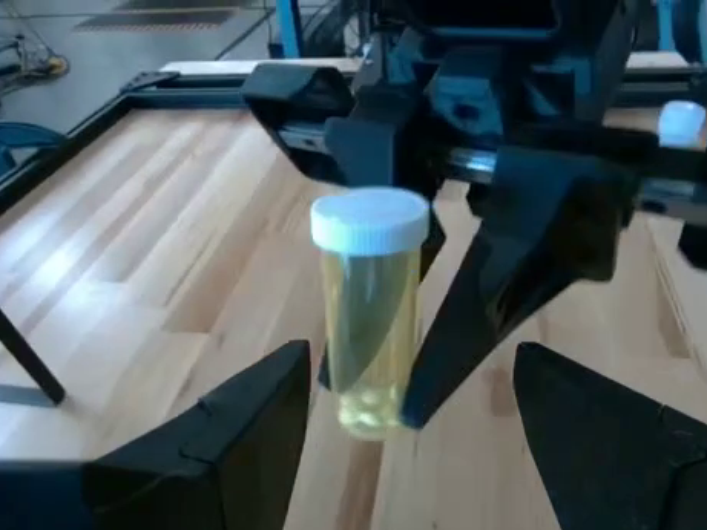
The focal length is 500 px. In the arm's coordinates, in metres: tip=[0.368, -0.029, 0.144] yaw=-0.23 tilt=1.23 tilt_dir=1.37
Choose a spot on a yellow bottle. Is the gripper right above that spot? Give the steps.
Yellow bottle: at (368, 222)
Spot straight below the gripper: below the image
Error right in the image ≈ -0.010 m
Error up in the image ≈ 0.026 m
Image right, in the arm's axes = (cos(yaw), sin(yaw)) = (cos(-0.23), sin(-0.23)) = (0.974, -0.228)
Image up, in the arm's axes = (-sin(yaw), cos(yaw)) = (0.228, 0.974)
Move = error right × image right + error up × image up = -0.010 × (0.974, -0.228) + 0.026 × (0.228, 0.974) = (-0.004, 0.028) m
Goal = tip + move = (0.368, -0.029) + (-0.004, 0.028) = (0.364, -0.001) m
Length of the move = √((-0.004)² + 0.028²) = 0.028 m
Lined up (within 0.02 m)? 0.028 ≥ 0.02, so no
